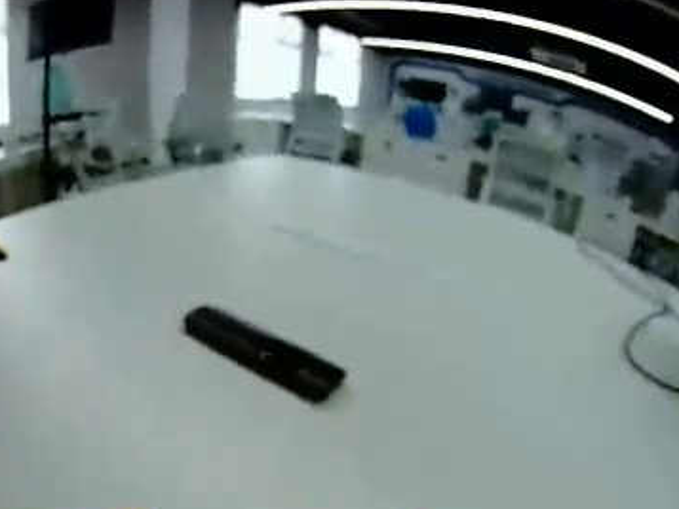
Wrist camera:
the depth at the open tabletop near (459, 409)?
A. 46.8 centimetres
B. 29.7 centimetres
B. 29.7 centimetres
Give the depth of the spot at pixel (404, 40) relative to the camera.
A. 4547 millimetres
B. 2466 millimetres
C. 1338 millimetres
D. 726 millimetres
A. 4547 millimetres
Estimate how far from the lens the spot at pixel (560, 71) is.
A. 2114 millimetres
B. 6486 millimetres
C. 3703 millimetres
C. 3703 millimetres
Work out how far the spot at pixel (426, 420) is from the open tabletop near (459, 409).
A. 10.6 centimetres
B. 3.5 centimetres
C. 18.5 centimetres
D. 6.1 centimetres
B. 3.5 centimetres
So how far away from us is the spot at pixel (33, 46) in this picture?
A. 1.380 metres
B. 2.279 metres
A. 1.380 metres
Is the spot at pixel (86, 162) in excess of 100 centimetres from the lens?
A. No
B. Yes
B. Yes
